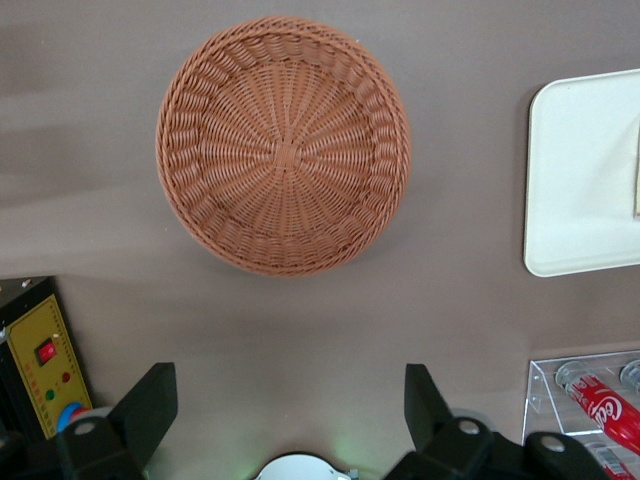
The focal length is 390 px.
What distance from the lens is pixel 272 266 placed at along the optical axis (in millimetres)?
493

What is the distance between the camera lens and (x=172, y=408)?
144 mm

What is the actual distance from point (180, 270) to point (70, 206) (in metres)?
0.16

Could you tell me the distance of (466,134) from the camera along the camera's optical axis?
0.50m

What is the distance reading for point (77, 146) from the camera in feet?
1.60

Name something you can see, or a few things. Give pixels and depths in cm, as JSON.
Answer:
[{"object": "tray", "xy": [580, 180], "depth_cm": 52.2}]

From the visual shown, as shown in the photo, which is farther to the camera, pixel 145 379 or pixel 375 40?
pixel 375 40

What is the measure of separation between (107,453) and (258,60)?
17.24 inches

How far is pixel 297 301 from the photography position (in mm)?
570

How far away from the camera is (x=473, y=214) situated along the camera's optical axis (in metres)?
0.54

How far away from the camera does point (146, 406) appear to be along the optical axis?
4.82 inches

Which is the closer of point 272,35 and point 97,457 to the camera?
point 97,457

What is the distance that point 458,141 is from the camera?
50.2 centimetres

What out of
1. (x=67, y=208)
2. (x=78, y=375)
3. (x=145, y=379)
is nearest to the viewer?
(x=145, y=379)

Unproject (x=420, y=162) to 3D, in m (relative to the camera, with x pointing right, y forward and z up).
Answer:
(0.128, 0.509, 0.109)

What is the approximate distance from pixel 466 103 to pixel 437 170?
89 millimetres

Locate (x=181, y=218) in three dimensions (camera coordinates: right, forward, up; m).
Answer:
(-0.170, 0.466, 0.032)

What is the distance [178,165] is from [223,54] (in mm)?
135
